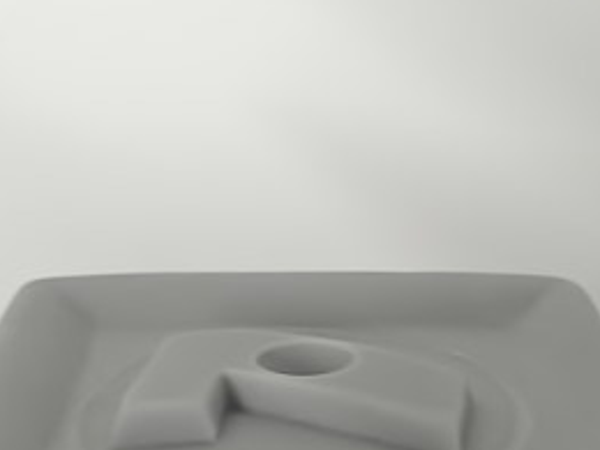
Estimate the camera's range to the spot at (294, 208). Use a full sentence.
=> The spot at (294, 208) lies at roughly 22.9 cm from the camera.
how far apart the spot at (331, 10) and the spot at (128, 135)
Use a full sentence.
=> The spot at (331, 10) and the spot at (128, 135) are 4.5 cm apart.
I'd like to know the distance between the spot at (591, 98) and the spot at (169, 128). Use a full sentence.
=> Measured in 3D, the distance from the spot at (591, 98) to the spot at (169, 128) is 8.1 cm.
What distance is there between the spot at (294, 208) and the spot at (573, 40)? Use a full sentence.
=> Between the spot at (294, 208) and the spot at (573, 40), the distance is 6.2 cm.
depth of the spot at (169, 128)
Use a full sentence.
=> By my estimate, the spot at (169, 128) is 22.5 cm from the camera.
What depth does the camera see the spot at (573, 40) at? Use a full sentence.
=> The distance from the camera to the spot at (573, 40) is 22.0 cm.
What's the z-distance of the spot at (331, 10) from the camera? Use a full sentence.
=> Seen from the camera, the spot at (331, 10) lies at a depth of 21.9 cm.
